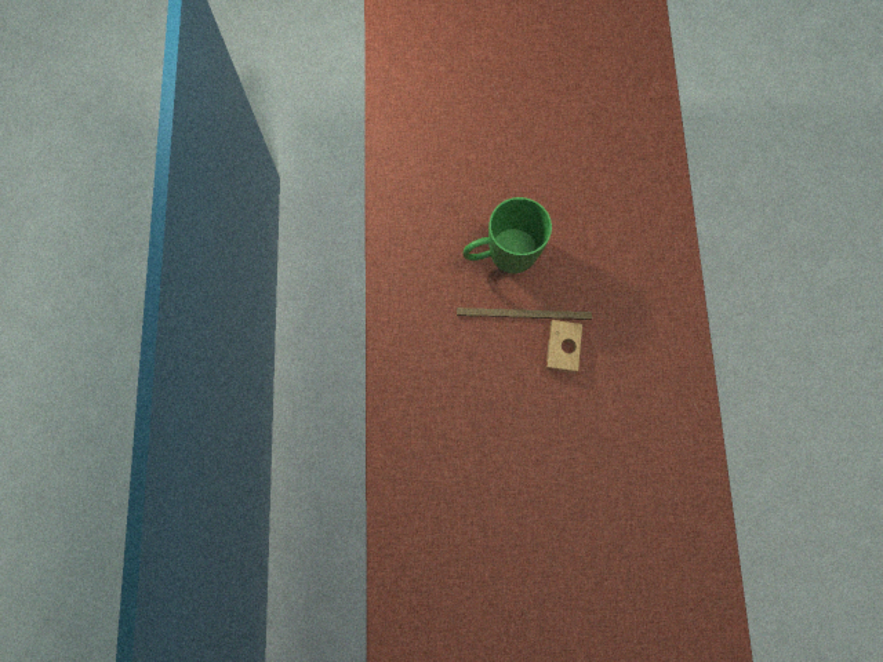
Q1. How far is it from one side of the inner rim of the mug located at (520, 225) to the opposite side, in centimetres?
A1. About 8.4 centimetres

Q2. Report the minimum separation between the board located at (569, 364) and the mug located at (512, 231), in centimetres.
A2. About 8.7 centimetres

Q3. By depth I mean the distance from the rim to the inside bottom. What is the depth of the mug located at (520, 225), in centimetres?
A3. About 9.0 centimetres

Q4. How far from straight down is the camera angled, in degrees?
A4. About 16 degrees

